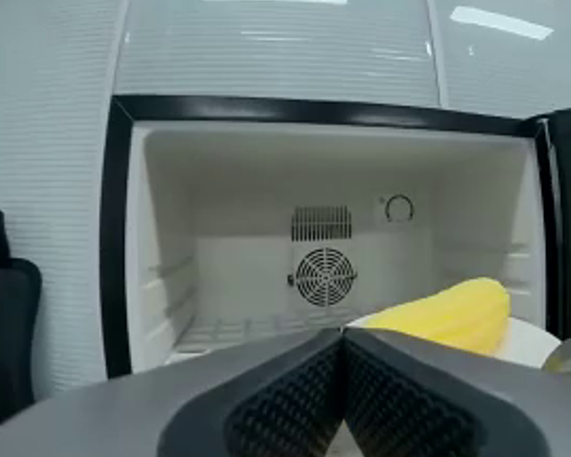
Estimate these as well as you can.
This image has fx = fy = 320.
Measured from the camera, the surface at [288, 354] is 97 millimeters away.
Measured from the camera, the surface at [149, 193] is 231 millimeters away.
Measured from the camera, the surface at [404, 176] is 422 millimeters away.
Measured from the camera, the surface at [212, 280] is 418 millimeters away.
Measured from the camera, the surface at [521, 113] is 908 millimeters away.
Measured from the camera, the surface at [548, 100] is 911 millimeters away.
